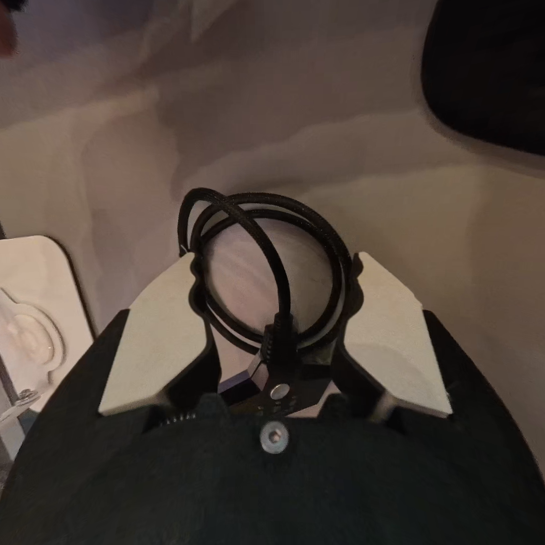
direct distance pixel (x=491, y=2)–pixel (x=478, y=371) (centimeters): 16.3
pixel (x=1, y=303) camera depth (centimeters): 27.9
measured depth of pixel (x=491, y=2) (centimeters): 10.7
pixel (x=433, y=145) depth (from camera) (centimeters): 14.3
